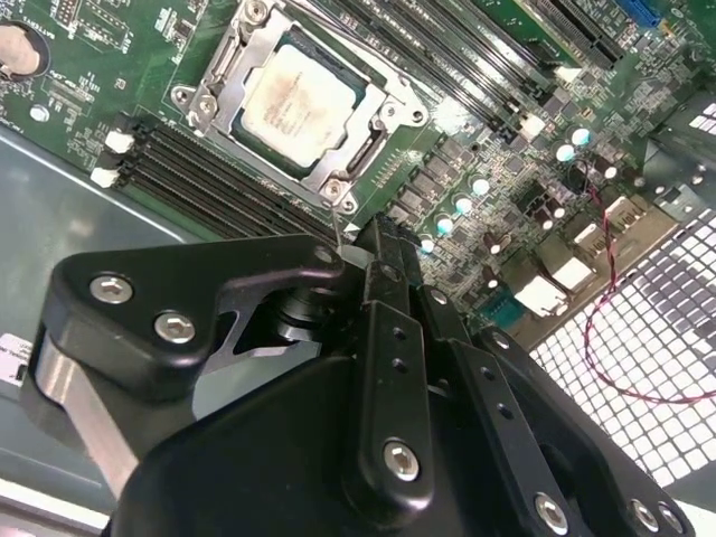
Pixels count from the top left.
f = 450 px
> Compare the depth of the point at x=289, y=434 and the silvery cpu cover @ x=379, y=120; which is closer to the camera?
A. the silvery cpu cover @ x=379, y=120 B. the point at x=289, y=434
B
